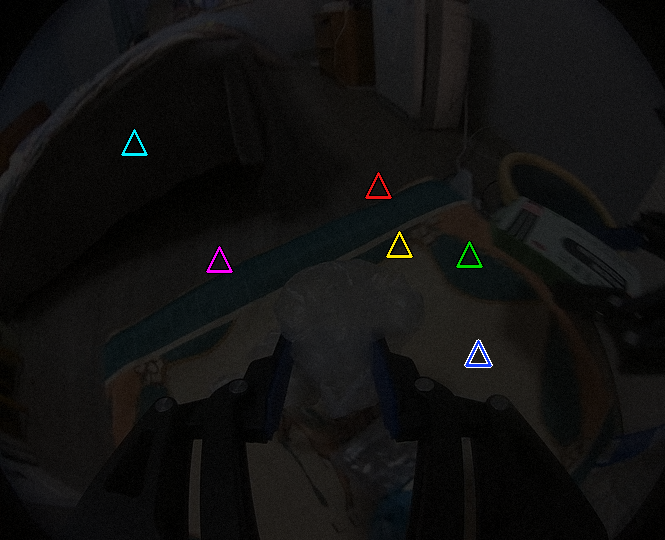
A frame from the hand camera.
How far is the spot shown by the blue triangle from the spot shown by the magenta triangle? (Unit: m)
0.565 meters
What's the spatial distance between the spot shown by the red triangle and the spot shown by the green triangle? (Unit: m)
0.476 meters
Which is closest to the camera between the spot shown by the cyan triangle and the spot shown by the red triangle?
the spot shown by the cyan triangle
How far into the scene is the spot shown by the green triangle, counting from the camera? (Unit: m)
0.243 meters
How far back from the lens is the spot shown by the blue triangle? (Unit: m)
0.194 meters
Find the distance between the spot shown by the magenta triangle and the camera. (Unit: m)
0.576 meters
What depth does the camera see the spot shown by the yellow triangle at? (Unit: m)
0.256 meters
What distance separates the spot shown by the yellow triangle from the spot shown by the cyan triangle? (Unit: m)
0.631 meters
